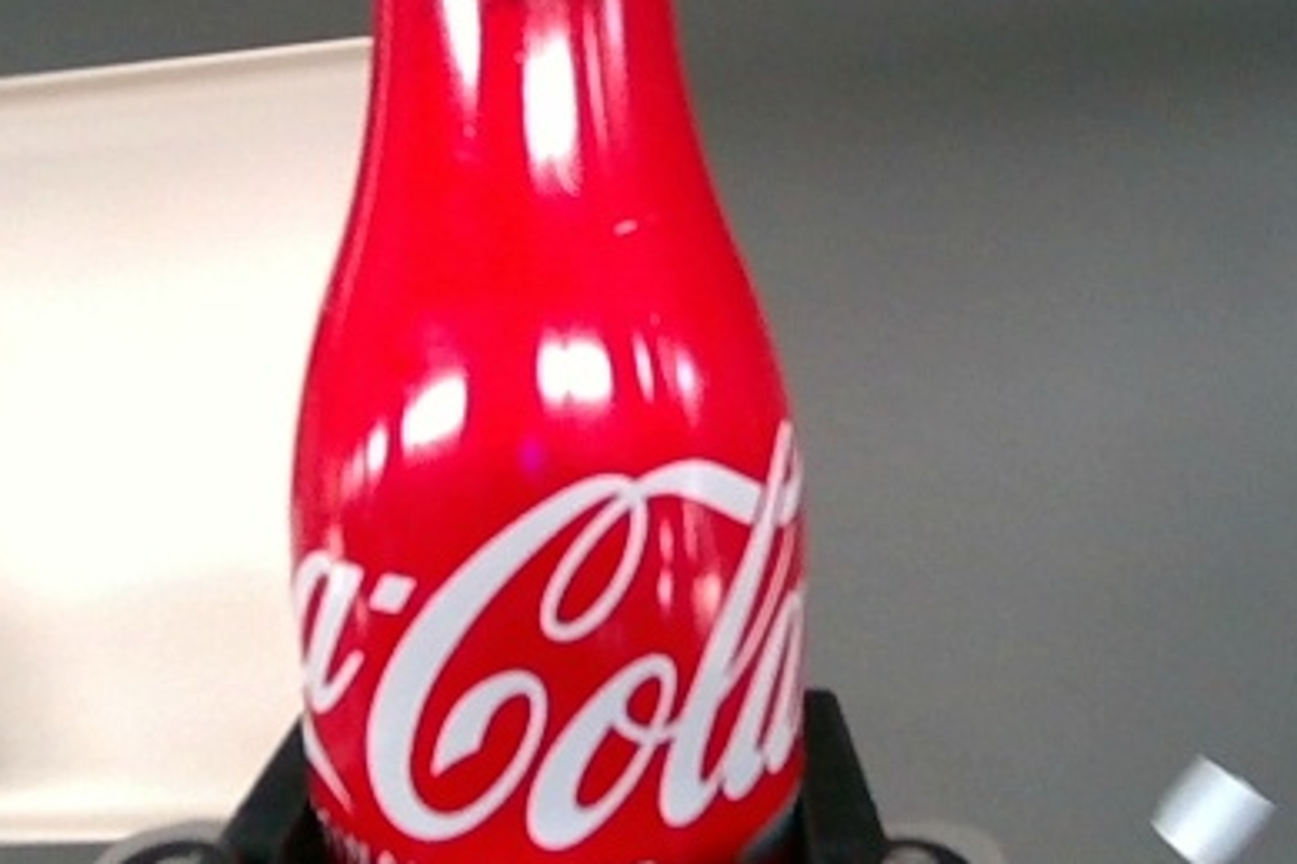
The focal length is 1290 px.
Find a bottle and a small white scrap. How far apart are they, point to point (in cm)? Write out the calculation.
Bottle: at (545, 495), depth ~ 10.1 cm
Small white scrap: at (1211, 812), depth ~ 40.1 cm
Gap in the image plane ~ 23.6 cm
Depth gap = 40.1 - 10.1 = 30.0 cm
Total distance = sqrt(gap in the image plane**2 + depth gap**2) = sqrt(23.6**2 + 30.0**2) = 38.2 cm
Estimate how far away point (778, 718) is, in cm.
11.6
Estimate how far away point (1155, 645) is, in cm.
40.4
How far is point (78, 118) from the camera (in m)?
0.454
